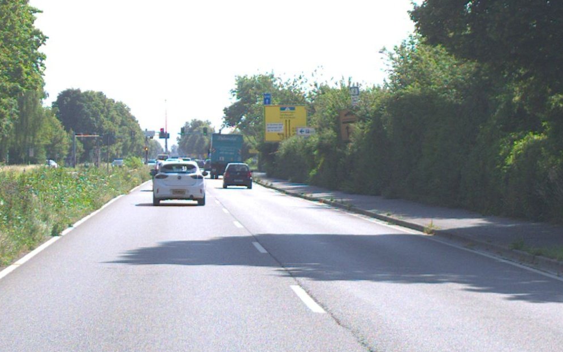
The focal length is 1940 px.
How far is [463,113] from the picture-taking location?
61.7 m

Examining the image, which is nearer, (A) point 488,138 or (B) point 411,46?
(A) point 488,138

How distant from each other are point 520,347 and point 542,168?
29.8m

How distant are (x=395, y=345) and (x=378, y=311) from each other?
3631 millimetres

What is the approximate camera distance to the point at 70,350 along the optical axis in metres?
15.5

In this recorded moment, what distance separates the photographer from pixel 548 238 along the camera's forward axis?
36.5 meters

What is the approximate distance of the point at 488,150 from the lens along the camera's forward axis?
5477 cm

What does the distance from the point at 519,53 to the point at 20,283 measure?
18746mm

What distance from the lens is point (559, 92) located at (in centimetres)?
4436

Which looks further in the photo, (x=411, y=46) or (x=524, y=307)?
(x=411, y=46)

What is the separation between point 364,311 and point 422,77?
47539 millimetres

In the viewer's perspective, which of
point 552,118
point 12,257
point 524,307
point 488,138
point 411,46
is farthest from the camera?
point 411,46

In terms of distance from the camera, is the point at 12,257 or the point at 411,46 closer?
the point at 12,257

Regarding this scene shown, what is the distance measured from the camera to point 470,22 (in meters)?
40.9

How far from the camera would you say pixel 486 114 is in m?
56.3

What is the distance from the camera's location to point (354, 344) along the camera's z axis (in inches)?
634

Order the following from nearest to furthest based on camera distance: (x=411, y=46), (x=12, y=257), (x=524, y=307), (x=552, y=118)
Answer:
(x=524, y=307), (x=12, y=257), (x=552, y=118), (x=411, y=46)

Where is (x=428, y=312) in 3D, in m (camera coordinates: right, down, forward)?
(1.49, 1.37, 19.73)

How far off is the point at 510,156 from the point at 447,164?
453 inches

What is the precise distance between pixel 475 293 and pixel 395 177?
182 ft

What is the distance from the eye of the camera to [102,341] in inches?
641

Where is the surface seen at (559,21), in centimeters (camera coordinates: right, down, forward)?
(553, -306, 3882)

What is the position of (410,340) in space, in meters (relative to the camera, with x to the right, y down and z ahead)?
(1.09, 1.39, 16.54)
